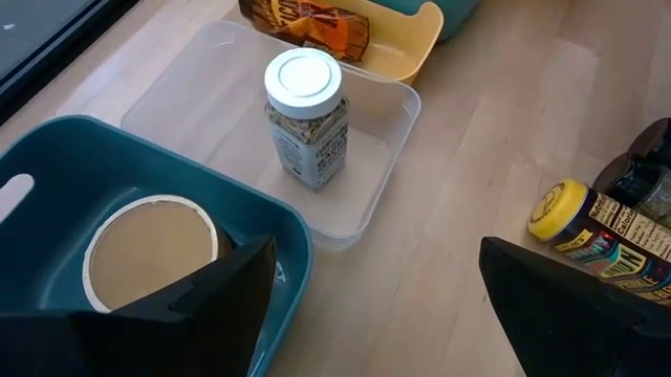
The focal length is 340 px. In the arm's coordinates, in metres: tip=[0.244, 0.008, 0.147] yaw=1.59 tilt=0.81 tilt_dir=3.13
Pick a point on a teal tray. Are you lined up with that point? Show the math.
Teal tray: pixel (42, 157)
Where the gripper would land if lowered straight down: (348, 313)
Error right in the picture: about -0.206 m
Error up in the picture: about 0.090 m
Picture right, in the arm's axes = (cos(yaw), sin(yaw)) = (cos(1.59), sin(1.59)) = (-0.019, 1.000)
Picture up, in the arm's axes = (-sin(yaw), cos(yaw)) = (-1.000, -0.019)
Move = error right * picture right + error up * picture up = -0.206 * (-0.019, 1.000) + 0.090 * (-1.000, -0.019) = (-0.086, -0.208) m
Target = tip + move = (0.244, 0.008) + (-0.086, -0.208) = (0.158, -0.200) m
Length of the move = sqrt((-0.086)^2 + (-0.208)^2) = 0.225 m
Lined up (within 0.02 m)? 0.225 >= 0.02, so no
